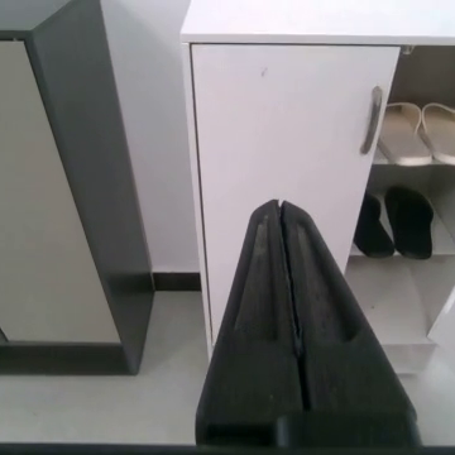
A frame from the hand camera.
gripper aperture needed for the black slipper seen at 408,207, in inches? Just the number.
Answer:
3.2
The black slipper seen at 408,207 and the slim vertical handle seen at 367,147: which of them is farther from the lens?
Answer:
black slipper
